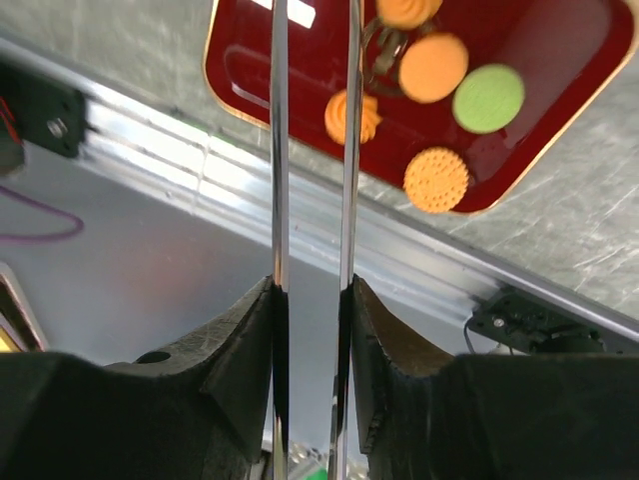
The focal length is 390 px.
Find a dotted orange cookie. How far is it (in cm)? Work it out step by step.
Location: (435, 177)
Opposite edges: (413, 203), (459, 157)
Apparent size = √((459 - 413)² + (203 - 157)²) = 65 px
Real size ≈ 4.8 cm
Distance = focal length × real size / apparent size = 390 × 4.8 / 65 = 28.8 cm
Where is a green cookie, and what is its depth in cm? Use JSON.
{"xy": [489, 97], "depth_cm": 26.2}
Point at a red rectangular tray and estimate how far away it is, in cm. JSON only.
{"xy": [566, 47], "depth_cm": 24.3}
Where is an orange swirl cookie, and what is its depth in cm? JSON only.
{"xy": [335, 109], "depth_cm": 28.2}
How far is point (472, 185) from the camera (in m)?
0.312
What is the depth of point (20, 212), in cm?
41.8
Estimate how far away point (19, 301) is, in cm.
51.4
